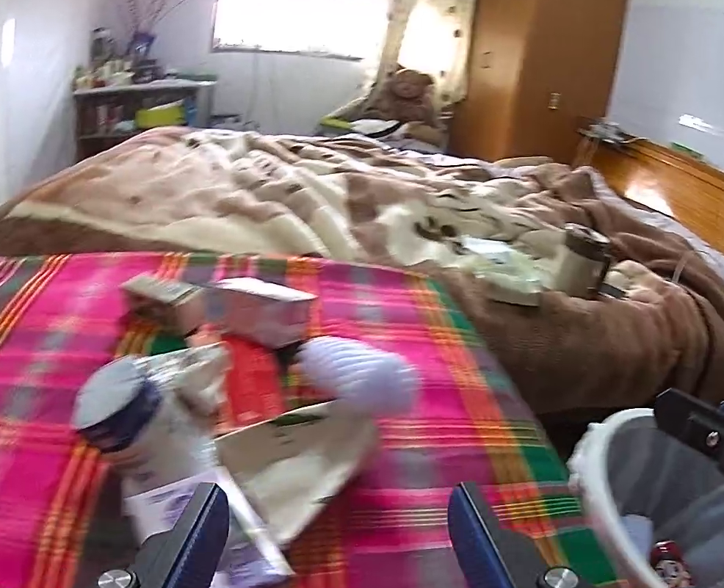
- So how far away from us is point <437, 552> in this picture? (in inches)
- 8.2 in
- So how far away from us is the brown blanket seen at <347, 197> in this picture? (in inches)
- 36.7 in
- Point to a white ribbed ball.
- <368, 376>
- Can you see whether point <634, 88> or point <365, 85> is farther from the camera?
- Point <365, 85>
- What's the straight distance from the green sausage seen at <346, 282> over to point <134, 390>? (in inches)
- No green sausage visible
